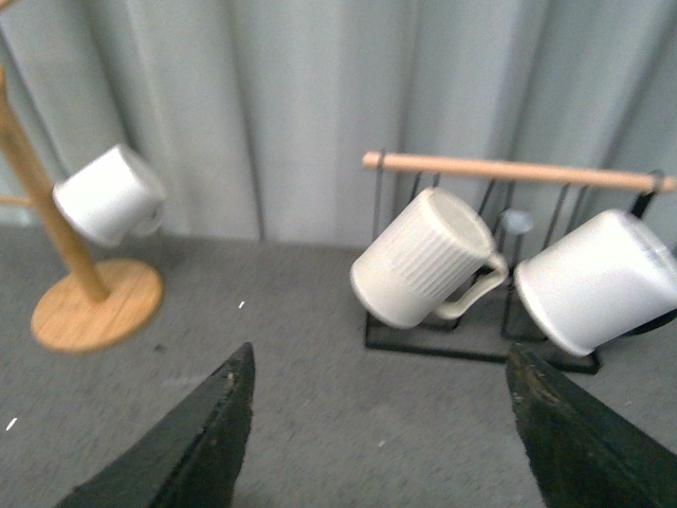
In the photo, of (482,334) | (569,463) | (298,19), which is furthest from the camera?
(482,334)

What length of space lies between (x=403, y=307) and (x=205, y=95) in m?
0.290

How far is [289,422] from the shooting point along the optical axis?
36.0 cm

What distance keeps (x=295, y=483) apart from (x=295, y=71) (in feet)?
1.211

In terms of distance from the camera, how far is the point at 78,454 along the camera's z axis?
13.37 inches

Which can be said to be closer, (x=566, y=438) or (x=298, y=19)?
(x=566, y=438)

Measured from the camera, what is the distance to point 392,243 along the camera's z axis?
13.28 inches

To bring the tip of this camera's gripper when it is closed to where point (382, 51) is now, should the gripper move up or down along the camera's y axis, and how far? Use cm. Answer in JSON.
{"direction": "up", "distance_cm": 21.6}

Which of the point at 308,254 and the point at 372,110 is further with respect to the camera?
the point at 308,254

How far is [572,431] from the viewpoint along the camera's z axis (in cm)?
7.5

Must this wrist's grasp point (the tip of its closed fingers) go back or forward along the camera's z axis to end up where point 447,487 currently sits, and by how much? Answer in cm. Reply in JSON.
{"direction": "forward", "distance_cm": 21.9}

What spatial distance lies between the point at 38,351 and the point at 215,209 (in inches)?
9.46

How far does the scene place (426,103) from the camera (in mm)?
443

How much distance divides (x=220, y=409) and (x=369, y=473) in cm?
29.3

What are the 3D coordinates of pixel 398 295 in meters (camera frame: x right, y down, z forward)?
(0.048, 0.030, 0.342)

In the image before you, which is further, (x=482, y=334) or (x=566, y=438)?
(x=482, y=334)

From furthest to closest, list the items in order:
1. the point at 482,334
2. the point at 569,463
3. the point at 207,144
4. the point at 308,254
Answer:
the point at 308,254 > the point at 207,144 > the point at 482,334 > the point at 569,463

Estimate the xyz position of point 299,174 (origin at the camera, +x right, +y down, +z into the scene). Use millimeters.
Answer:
(-46, -100, 494)

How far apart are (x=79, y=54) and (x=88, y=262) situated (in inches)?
8.13

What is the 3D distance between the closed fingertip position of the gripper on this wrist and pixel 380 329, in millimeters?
335

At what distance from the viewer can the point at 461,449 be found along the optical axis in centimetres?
34.2

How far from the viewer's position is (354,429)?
355 mm

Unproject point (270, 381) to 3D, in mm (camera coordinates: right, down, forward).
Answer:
(-64, 114, 391)

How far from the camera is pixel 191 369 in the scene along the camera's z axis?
0.401 m

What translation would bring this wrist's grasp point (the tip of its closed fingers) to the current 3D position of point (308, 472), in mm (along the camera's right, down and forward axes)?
(-32, 145, 228)

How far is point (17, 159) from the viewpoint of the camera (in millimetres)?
332

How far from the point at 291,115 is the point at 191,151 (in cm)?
12.1
